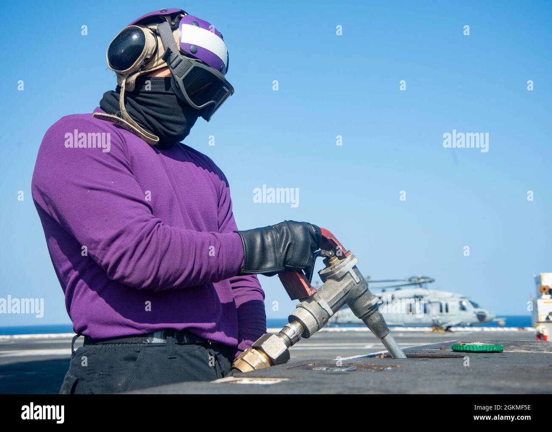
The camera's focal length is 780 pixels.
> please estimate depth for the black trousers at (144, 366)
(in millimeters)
The distance between the lens and the black trousers at (144, 366) is 1539 mm.
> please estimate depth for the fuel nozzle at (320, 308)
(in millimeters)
The distance between the lens and the fuel nozzle at (320, 308) is 1720 mm.
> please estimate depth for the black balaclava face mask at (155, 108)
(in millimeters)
The distance between the lens and the black balaclava face mask at (155, 108) is 1780 mm.
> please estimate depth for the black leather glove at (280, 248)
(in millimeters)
The distance between the lens and the black leather glove at (280, 248) is 1658 mm.
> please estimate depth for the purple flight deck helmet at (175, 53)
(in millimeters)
The distance between the lens and the purple flight deck helmet at (175, 53) is 1776 mm.
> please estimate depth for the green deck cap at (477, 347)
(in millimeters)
The distance between the lens and the green deck cap at (477, 347) is 1880 mm.
